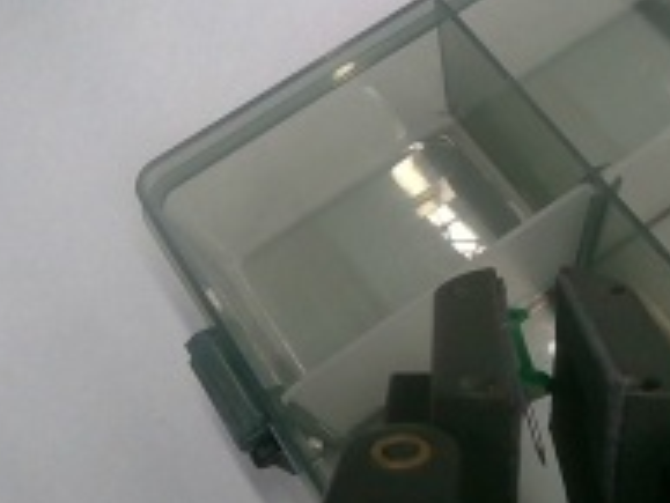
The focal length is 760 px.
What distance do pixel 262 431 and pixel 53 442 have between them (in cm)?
6.2

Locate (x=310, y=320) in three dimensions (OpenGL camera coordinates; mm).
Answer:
(-5, -15, -164)

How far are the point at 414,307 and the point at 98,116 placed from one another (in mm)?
126

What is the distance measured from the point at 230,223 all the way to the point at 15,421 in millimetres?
63

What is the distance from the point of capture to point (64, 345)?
174 millimetres

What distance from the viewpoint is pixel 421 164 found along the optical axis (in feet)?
0.563

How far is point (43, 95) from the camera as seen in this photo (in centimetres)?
20.2

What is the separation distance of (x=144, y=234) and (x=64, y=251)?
19 mm

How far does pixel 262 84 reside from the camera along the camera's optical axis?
0.191m

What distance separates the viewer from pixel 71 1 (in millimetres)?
212

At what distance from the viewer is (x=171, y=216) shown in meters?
0.137

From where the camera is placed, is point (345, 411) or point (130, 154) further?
point (130, 154)

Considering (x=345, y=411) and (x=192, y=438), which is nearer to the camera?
(x=345, y=411)

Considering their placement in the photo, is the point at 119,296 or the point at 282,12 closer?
the point at 119,296

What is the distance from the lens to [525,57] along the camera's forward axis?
0.585 ft

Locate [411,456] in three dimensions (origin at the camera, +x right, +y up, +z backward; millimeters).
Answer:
(7, -19, -70)

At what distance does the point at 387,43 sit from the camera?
0.460 feet

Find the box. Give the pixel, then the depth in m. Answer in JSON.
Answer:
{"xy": [296, 178], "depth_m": 0.159}
